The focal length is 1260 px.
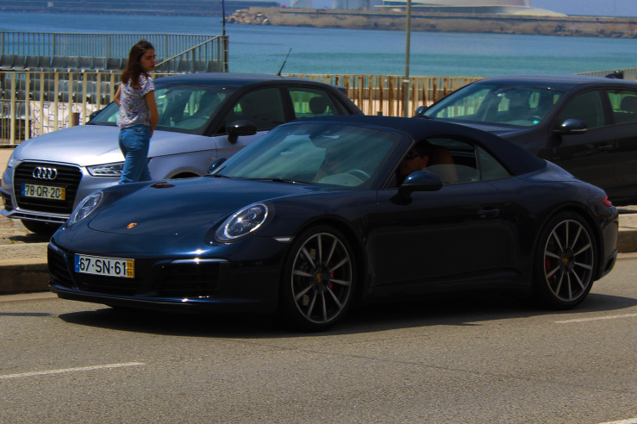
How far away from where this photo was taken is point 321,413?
6.12 metres

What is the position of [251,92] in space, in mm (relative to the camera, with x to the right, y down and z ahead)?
(-705, -1252, 13186)

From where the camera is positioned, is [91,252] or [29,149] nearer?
[91,252]

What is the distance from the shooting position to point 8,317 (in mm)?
8543

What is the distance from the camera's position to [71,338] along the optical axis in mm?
7802

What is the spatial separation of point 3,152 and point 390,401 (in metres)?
14.6

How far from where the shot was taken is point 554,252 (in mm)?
9442

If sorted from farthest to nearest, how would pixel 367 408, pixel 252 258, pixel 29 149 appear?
pixel 29 149 > pixel 252 258 > pixel 367 408

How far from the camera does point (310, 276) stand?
799 centimetres

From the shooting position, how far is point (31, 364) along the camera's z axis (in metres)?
7.01

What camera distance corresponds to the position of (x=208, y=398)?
20.7ft

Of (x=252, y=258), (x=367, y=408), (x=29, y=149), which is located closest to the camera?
(x=367, y=408)

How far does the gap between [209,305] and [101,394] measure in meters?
1.41

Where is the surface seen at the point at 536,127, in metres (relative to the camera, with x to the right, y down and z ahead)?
(2.46, -0.95, 14.31)

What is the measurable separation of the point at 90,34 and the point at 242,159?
104 feet

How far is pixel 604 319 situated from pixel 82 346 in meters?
3.86

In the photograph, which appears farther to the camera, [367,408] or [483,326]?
[483,326]

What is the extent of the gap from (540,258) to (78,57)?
33240mm

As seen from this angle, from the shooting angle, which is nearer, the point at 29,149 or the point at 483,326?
the point at 483,326

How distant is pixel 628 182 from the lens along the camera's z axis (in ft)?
50.1

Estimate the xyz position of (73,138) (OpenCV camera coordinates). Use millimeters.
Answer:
(-2436, -733, 12465)

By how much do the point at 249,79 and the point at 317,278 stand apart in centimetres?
574

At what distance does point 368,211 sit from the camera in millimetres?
8268
